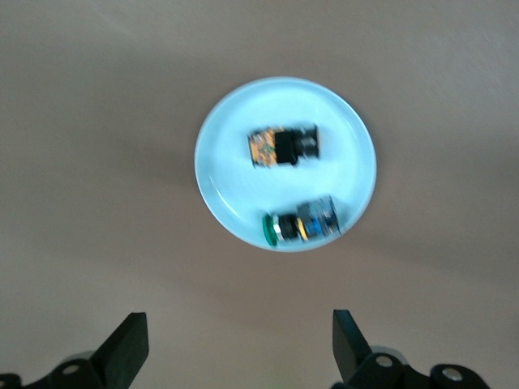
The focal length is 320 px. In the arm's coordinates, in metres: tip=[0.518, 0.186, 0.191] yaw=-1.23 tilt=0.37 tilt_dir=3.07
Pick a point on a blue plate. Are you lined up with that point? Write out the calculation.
Blue plate: at (348, 129)
Going straight down, the gripper lands at: (279, 180)
Offset right in the image ≈ 0.068 m
Offset up in the image ≈ 0.057 m
Image right, in the arm's axes = (cos(yaw), sin(yaw)) = (cos(-1.23), sin(-1.23)) = (0.334, -0.942)
Image up, in the arm's axes = (-sin(yaw), cos(yaw)) = (0.942, 0.334)
Move = offset right * image right + offset up * image up = 0.068 * (0.334, -0.942) + 0.057 * (0.942, 0.334) = (0.076, -0.045) m
New position = tip + move = (0.518, 0.186) + (0.076, -0.045) = (0.594, 0.141) m
Distance to move = sqrt(0.076^2 + (-0.045)^2) = 0.088 m
Lined up (within 0.02 m)? 0.088 >= 0.02, so no
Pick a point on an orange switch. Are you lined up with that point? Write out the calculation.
Orange switch: at (283, 146)
Going straight down, the gripper lands at: (279, 180)
Offset right in the image ≈ 0.006 m
Offset up in the image ≈ 0.046 m
Image right, in the arm's axes = (cos(yaw), sin(yaw)) = (cos(-1.23), sin(-1.23)) = (0.334, -0.942)
Image up, in the arm's axes = (-sin(yaw), cos(yaw)) = (0.942, 0.334)
Move = offset right * image right + offset up * image up = 0.006 * (0.334, -0.942) + 0.046 * (0.942, 0.334) = (0.045, 0.010) m
New position = tip + move = (0.518, 0.186) + (0.045, 0.010) = (0.563, 0.196) m
Distance to move = sqrt(0.045^2 + 0.010^2) = 0.046 m
Lined up (within 0.02 m)? 0.046 >= 0.02, so no
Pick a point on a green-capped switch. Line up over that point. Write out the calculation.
Green-capped switch: at (302, 227)
Going straight down, the gripper lands at: (279, 180)
Offset right in the image ≈ 0.026 m
Offset up in the image ≈ -0.037 m
Image right, in the arm's axes = (cos(yaw), sin(yaw)) = (cos(-1.23), sin(-1.23)) = (0.334, -0.942)
Image up, in the arm's axes = (-sin(yaw), cos(yaw)) = (0.942, 0.334)
Move = offset right * image right + offset up * image up = 0.026 * (0.334, -0.942) + (-0.037) * (0.942, 0.334) = (-0.026, -0.037) m
New position = tip + move = (0.518, 0.186) + (-0.026, -0.037) = (0.492, 0.149) m
Distance to move = sqrt((-0.026)^2 + (-0.037)^2) = 0.045 m
Lined up to begin with (within 0.02 m)? 0.045 >= 0.02, so no
